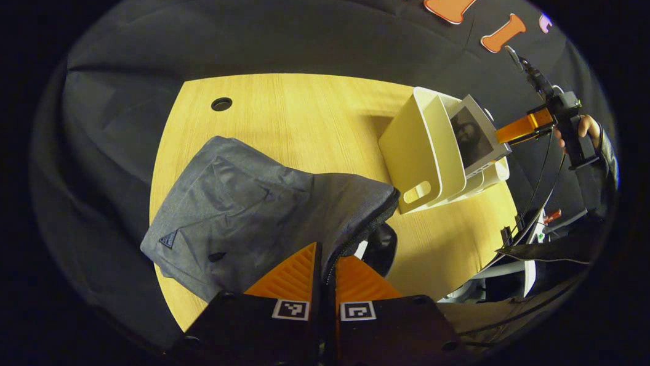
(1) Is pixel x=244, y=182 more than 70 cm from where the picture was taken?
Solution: No.
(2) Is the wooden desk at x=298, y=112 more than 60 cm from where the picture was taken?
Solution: No.
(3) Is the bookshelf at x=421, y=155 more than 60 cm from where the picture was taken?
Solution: No.
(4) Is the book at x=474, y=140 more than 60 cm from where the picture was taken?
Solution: No.
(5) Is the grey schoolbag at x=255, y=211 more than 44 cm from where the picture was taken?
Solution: No.
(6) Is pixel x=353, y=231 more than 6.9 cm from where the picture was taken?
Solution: Yes.
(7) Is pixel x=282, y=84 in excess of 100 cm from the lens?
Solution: No.
